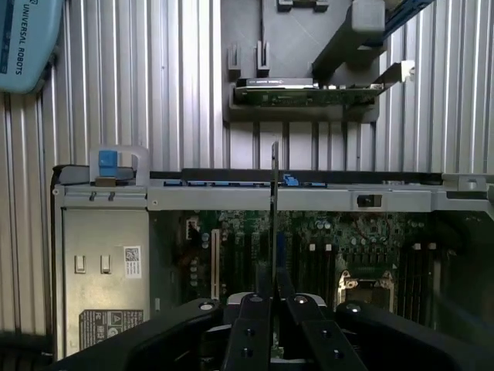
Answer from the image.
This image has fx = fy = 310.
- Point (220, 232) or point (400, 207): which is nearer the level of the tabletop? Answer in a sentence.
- Point (220, 232) is lower.
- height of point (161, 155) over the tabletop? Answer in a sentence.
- It's 0.0 cm up.
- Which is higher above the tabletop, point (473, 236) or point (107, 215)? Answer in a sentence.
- Point (107, 215) is higher.
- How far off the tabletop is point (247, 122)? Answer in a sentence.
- Its height is 0.0 cm.
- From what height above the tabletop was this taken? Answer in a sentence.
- The camera is at 40.2 cm.
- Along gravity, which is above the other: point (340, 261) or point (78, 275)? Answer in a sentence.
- Point (78, 275) is higher.
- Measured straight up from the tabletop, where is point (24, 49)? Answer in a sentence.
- It's 3.6 cm up.
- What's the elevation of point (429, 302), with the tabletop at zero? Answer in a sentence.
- It's 2.3 cm up.
